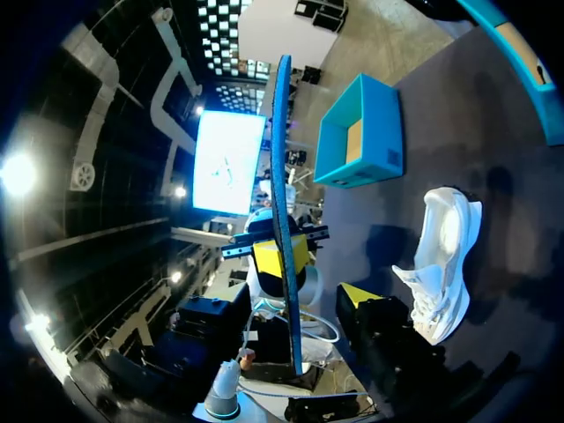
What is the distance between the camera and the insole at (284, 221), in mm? about 100 mm
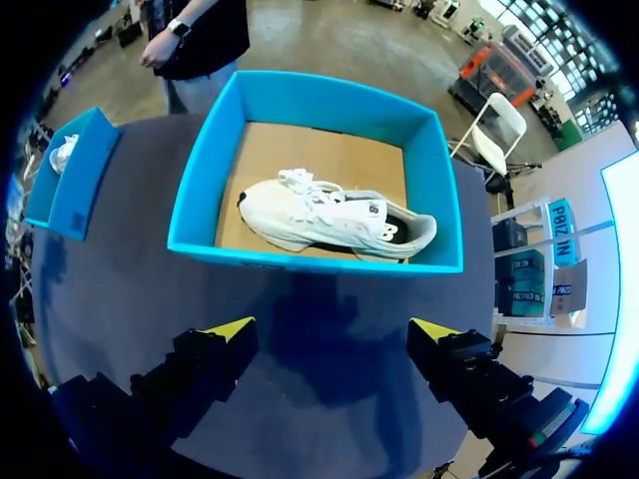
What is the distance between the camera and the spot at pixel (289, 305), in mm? about 328 mm
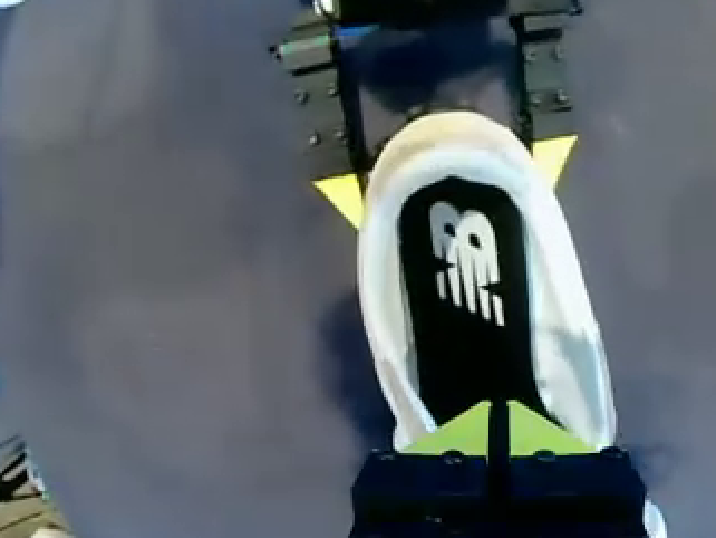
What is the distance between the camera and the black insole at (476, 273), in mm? about 209 mm
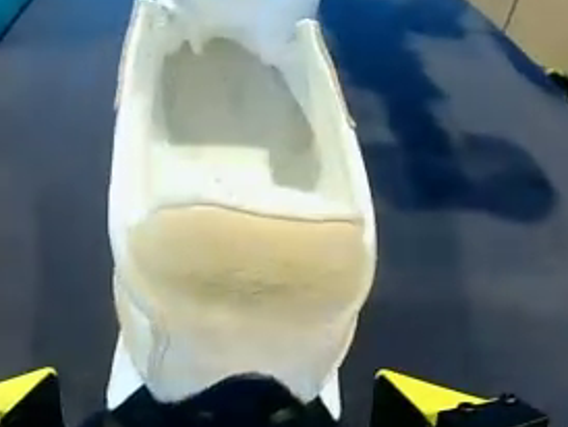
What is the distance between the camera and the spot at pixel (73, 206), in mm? about 219 mm
